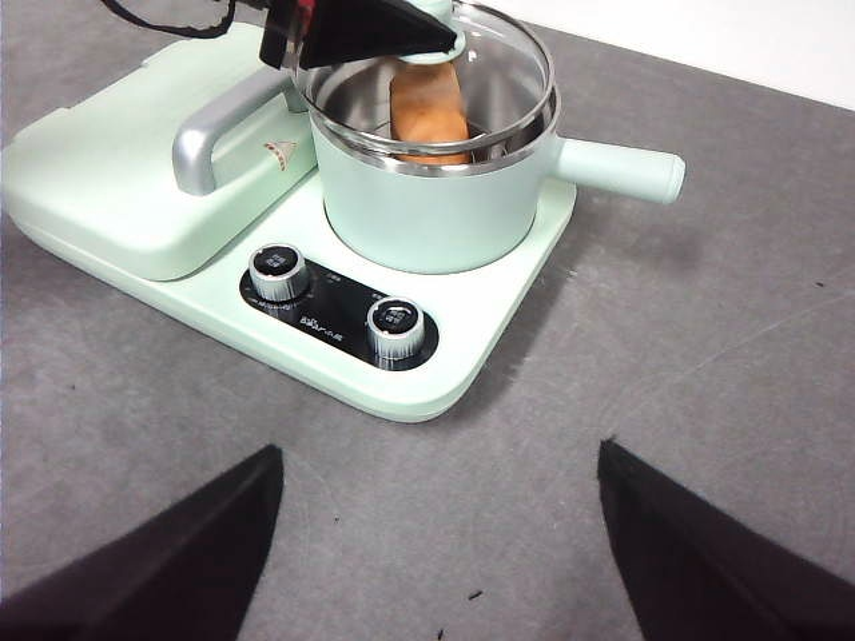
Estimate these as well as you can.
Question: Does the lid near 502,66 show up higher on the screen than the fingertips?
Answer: yes

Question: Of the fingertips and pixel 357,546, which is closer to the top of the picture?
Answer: the fingertips

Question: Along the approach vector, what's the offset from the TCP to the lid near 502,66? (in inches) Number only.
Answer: 13.2

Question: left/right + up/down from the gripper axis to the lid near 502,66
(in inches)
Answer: right by 1.7, then up by 3.3

